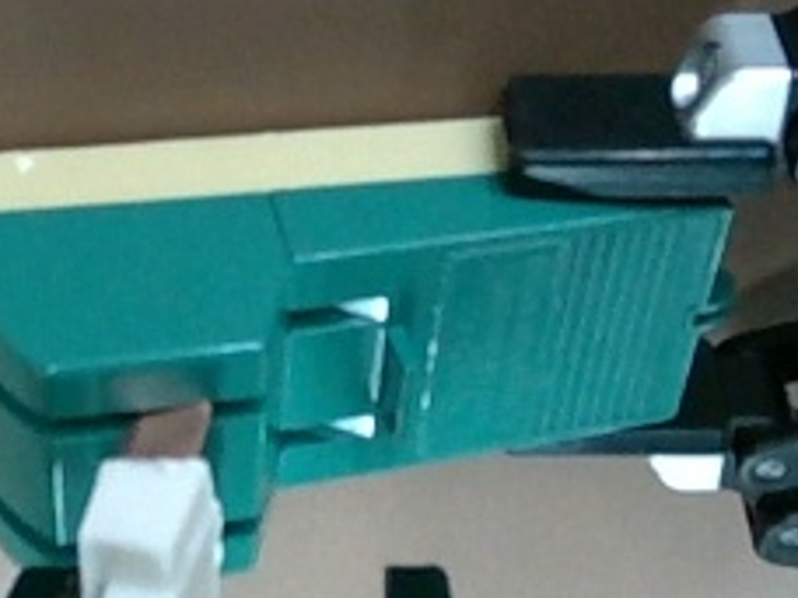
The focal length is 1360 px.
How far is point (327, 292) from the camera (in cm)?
18.0
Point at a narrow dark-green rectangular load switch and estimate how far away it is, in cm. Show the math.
Location: (372, 309)
Edge pixels: (293, 135), (317, 480)
Size in pixels = √((317 − 293)² + (480 − 135)²) = 346 px
Real size ≈ 5.0 cm
Depth = focal length × real size ÷ size in pixels = 1360 × 5.0 ÷ 346 = 19.7 cm
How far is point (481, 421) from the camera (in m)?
0.203
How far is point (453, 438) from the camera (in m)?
0.203
